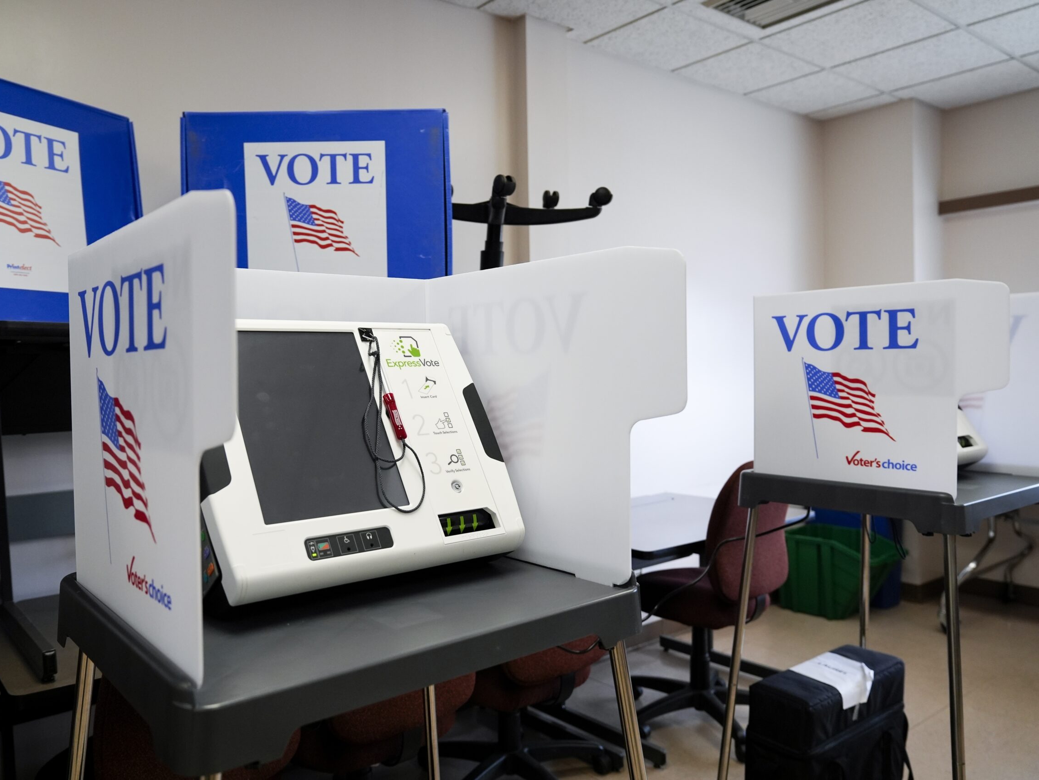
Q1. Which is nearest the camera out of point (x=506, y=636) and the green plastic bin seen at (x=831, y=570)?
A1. The nearer one is point (x=506, y=636).

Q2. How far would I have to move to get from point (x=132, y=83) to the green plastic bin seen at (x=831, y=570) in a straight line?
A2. Roughly 259.7 centimetres in a straight line.

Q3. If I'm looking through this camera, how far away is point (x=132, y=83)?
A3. Looks like 223.4 centimetres.

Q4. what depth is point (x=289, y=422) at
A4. Somewhere near 115.9 centimetres.

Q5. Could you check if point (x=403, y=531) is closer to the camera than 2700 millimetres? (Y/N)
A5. Y

